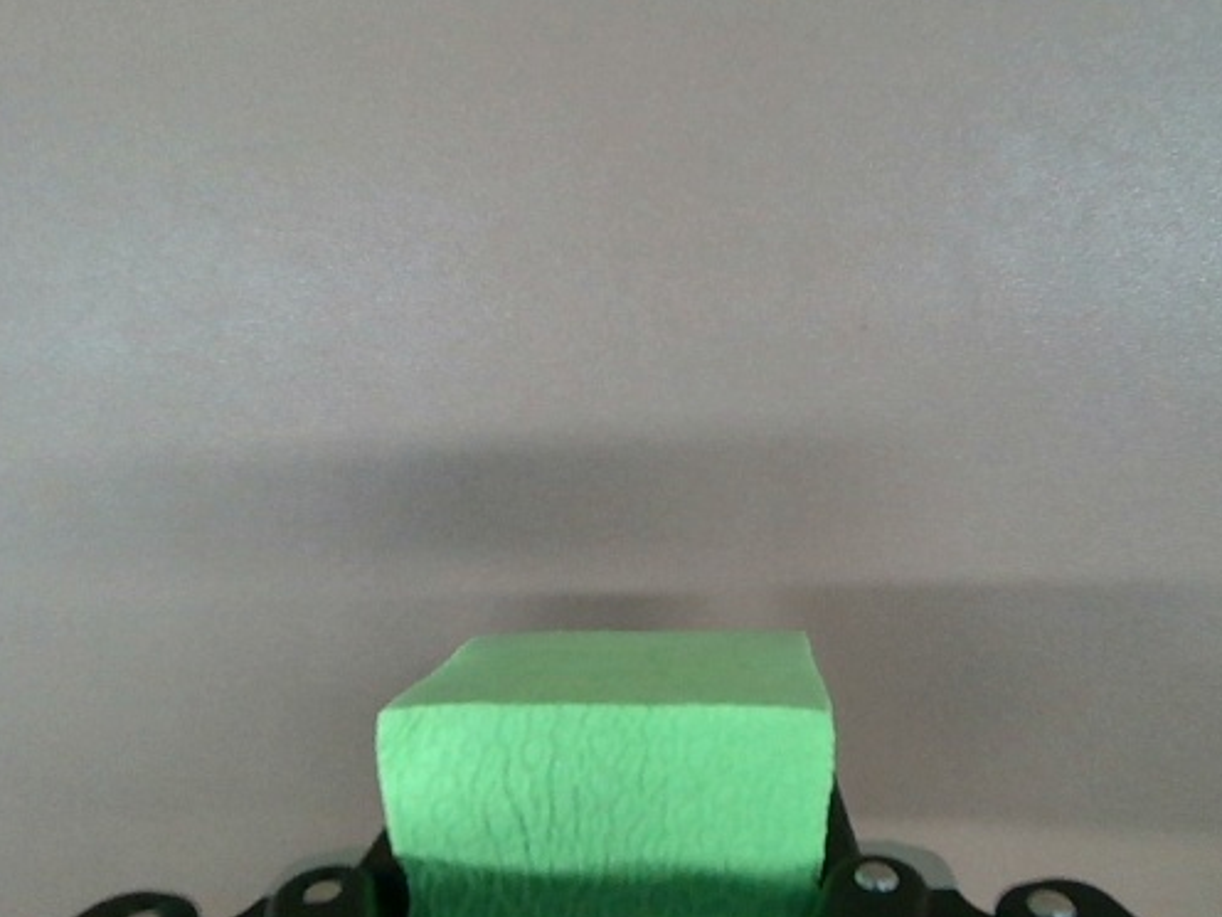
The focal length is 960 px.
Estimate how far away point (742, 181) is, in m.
0.24
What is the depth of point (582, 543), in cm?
25.7
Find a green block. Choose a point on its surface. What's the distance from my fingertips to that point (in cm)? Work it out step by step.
Where the fingertips would meet: at (630, 790), depth ≈ 16.4 cm
Green block: at (607, 797), depth ≈ 11.8 cm
Forward = object depth - fingertip depth = 11.8 - 16.4 = -4.6 cm
Right of the fingertips ≈ 0.0 cm
Down from the fingertips ≈ -1.6 cm
Straight-line distance = sqrt(forward^2 + right^2 + down^2) = sqrt((-4.6)^2 + 0.0^2 + (-1.6)^2) = 4.9 cm
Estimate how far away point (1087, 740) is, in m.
0.24
